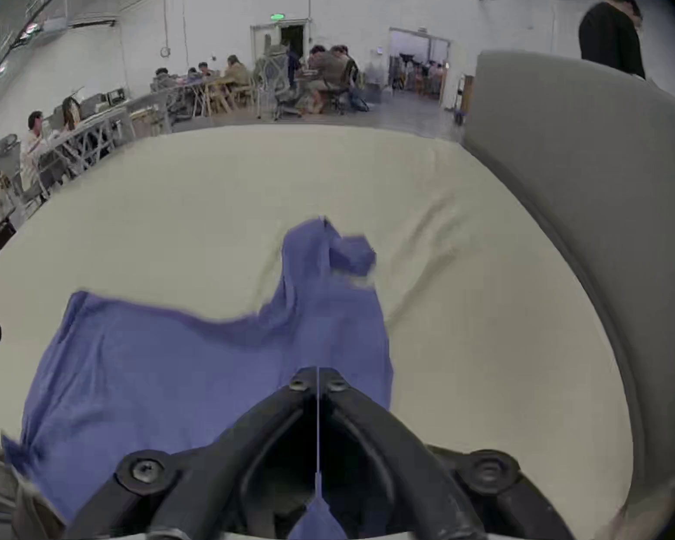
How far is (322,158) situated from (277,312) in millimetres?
582

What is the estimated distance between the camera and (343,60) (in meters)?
2.982

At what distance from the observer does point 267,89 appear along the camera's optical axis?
2.808 metres

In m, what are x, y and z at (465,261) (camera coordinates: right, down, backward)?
(0.240, -0.014, -0.424)

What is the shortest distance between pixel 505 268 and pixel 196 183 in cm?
78.4

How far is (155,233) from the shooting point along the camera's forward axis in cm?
42.6

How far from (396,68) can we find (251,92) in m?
3.944

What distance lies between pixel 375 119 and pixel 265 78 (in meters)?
1.878

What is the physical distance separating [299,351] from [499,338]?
287 millimetres

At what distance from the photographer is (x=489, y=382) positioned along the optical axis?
0.870ft

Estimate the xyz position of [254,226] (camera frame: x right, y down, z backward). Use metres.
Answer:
(-0.160, -0.084, -0.455)

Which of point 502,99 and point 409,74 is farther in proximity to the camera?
point 409,74

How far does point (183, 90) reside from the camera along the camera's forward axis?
3.141 metres

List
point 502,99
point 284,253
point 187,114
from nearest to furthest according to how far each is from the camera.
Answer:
point 284,253 < point 502,99 < point 187,114

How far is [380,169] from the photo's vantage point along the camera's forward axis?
2.266ft

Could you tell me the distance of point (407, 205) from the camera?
0.548 m

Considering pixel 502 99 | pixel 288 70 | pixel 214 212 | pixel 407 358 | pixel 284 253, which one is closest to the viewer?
pixel 407 358

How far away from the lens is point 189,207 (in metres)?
0.496

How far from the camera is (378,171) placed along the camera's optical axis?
0.675 metres

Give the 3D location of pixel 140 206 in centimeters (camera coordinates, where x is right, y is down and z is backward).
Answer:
(-52.3, -16.9, -50.3)

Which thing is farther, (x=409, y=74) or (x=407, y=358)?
(x=409, y=74)

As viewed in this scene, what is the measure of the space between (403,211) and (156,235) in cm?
54.0

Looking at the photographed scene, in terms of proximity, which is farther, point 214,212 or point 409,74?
point 409,74
